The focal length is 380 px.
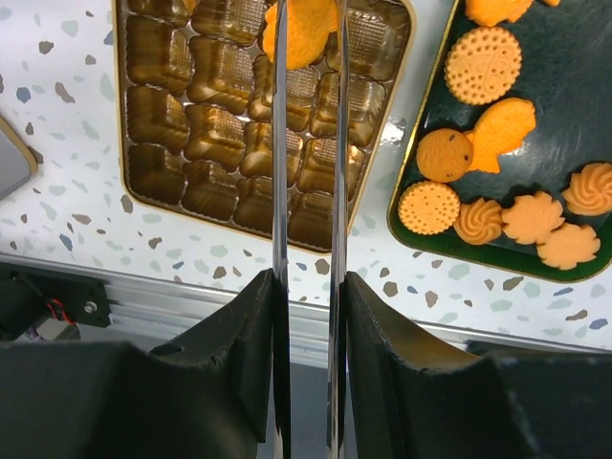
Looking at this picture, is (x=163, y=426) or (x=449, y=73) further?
(x=449, y=73)

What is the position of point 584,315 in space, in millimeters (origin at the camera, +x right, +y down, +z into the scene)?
(256, 75, 350)

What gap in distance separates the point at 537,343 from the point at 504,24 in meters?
0.299

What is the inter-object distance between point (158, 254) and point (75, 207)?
0.095 metres

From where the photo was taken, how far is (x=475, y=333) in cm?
38.2

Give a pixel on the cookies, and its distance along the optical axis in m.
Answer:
[484,65], 0.247 m

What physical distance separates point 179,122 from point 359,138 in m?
0.147

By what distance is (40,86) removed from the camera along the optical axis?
32.1cm

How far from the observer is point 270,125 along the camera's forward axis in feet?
0.930

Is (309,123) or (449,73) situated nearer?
(449,73)

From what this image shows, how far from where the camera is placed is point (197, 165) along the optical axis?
29.5 cm

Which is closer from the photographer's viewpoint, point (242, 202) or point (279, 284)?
point (279, 284)

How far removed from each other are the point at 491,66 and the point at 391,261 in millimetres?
180

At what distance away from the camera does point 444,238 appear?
324 mm

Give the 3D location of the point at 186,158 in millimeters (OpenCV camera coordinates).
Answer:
(-94, -57, 278)

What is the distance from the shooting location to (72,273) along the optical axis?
43.2cm

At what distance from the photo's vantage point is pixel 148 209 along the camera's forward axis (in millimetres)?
369

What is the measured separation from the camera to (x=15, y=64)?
315mm

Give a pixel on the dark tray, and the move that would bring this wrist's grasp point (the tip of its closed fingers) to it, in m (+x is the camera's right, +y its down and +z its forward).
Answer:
(564, 115), offset (0.181, -0.104, 0.116)
